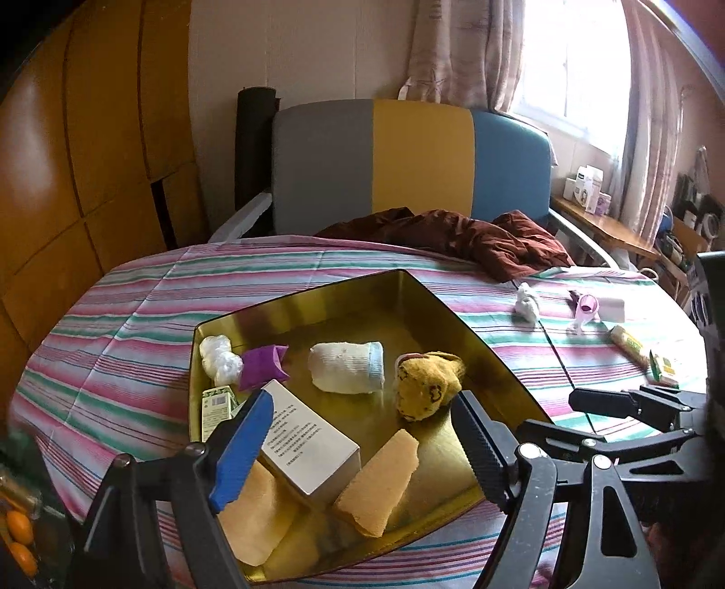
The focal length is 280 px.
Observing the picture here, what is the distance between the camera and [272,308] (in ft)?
1.051

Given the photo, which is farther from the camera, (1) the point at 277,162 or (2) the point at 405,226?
(1) the point at 277,162

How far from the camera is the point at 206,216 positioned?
123.9 centimetres

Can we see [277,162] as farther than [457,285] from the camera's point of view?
Yes

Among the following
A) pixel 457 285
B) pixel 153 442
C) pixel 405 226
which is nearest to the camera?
pixel 153 442

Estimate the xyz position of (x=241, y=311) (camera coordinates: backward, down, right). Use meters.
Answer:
(-0.304, -0.006, -0.139)

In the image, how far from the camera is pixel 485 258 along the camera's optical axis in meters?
0.444

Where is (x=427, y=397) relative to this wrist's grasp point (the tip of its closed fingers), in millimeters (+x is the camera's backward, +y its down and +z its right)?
(-88, 31, 55)

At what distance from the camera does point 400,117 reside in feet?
2.633

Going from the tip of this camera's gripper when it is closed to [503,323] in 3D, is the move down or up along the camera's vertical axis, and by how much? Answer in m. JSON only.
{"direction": "up", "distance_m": 0.026}

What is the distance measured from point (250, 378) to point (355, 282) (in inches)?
6.82

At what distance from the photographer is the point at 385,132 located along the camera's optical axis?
0.828 meters

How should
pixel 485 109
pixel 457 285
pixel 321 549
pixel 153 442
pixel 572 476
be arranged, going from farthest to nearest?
pixel 485 109, pixel 457 285, pixel 153 442, pixel 321 549, pixel 572 476

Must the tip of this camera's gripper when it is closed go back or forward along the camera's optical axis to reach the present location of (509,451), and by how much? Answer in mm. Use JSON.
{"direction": "back", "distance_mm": 58}

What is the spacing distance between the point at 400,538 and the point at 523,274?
439 millimetres

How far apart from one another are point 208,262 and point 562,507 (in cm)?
67.4

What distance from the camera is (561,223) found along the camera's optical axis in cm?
84.5

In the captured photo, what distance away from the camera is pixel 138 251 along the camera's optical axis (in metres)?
0.775

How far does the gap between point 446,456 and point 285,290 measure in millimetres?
325

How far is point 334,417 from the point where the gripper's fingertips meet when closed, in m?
0.140

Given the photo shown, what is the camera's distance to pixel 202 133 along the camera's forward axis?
98.0 cm

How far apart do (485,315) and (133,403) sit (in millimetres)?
488

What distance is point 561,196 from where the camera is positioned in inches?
44.45

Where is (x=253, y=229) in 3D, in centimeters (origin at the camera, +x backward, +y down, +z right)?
(-87.6, -30.5, -37.2)

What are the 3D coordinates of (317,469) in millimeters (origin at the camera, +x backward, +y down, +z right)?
(-160, 99, -28)

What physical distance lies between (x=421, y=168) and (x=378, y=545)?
102.1 cm

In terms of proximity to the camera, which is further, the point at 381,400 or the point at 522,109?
the point at 522,109
